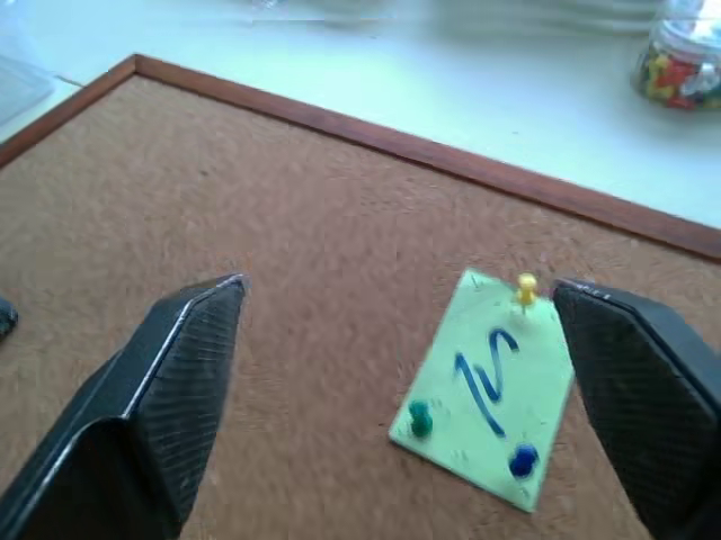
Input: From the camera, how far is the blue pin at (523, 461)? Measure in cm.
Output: 14.1 cm
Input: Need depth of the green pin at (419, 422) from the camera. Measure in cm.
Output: 15.2 cm
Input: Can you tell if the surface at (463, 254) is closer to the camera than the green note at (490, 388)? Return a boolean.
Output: False
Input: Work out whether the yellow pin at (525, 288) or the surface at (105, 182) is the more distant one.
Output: The surface at (105, 182)
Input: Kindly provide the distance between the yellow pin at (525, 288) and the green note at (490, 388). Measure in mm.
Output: 44 mm
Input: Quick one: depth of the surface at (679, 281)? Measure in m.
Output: 0.176 m
